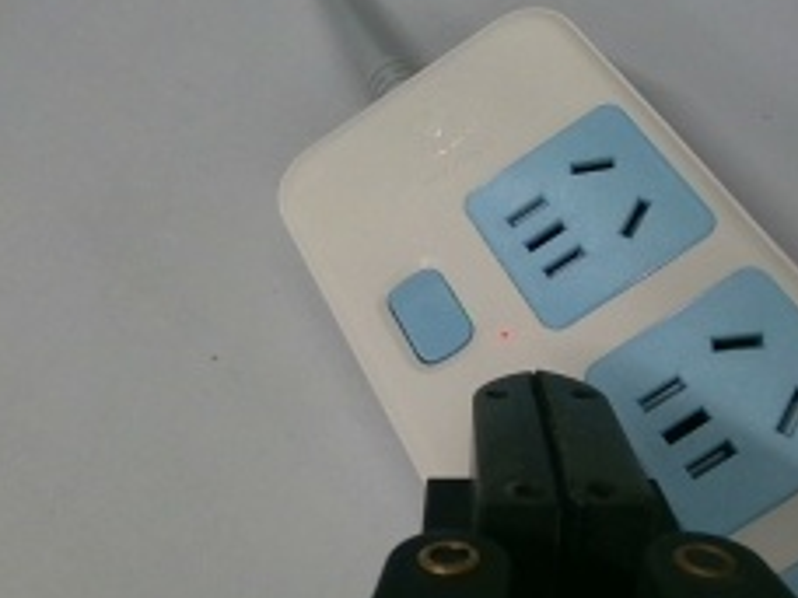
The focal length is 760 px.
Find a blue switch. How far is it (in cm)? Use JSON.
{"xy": [425, 305], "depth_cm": 13.8}
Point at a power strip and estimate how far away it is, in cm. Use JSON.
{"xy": [523, 236], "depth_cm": 13.6}
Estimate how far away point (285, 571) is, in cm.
16.0
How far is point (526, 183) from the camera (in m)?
0.14
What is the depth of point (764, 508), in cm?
11.0
